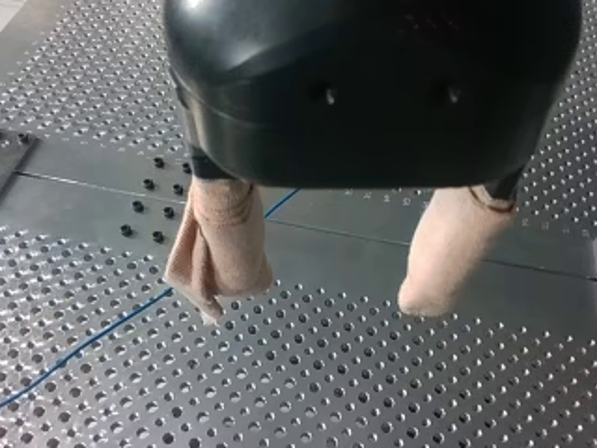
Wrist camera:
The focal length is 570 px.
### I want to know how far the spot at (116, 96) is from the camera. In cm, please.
65.0 centimetres

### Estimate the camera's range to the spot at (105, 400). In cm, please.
43.5 centimetres

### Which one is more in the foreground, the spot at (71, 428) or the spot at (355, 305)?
the spot at (71, 428)

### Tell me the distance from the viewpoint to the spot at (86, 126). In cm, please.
61.7 centimetres

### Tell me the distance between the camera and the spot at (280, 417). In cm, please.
43.3 centimetres

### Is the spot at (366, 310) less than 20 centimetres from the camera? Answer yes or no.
no

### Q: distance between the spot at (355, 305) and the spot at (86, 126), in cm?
34.9 centimetres

